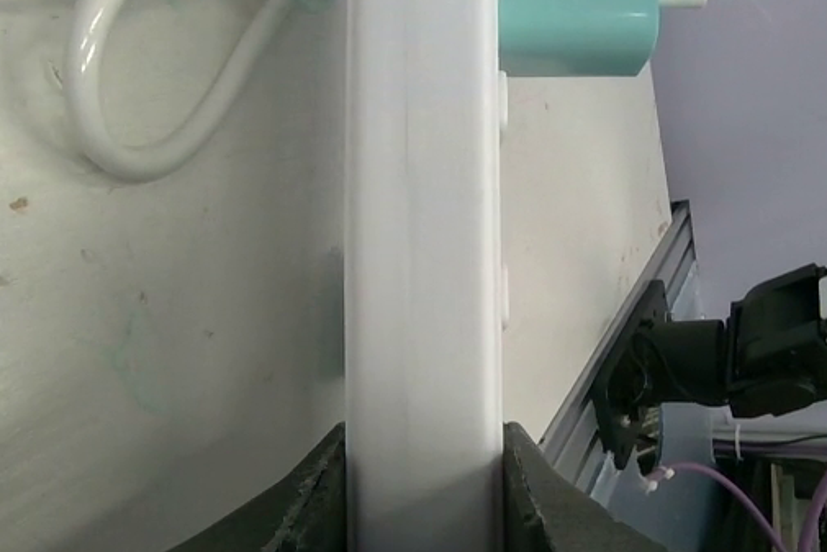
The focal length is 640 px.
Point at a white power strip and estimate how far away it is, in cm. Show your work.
Position in the image: (423, 254)
Opposite edges: (344, 320), (498, 318)
Size in pixels = √((498 − 344)² + (320 − 318)²) = 154 px
Physical size ≈ 2.8 cm
Distance from the camera = focal length × physical size ÷ size in pixels = 640 × 2.8 ÷ 154 = 11.6 cm
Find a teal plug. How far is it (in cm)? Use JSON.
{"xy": [577, 0], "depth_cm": 15.9}
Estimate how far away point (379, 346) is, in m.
0.117
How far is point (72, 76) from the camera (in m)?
0.137
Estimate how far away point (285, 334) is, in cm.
18.8
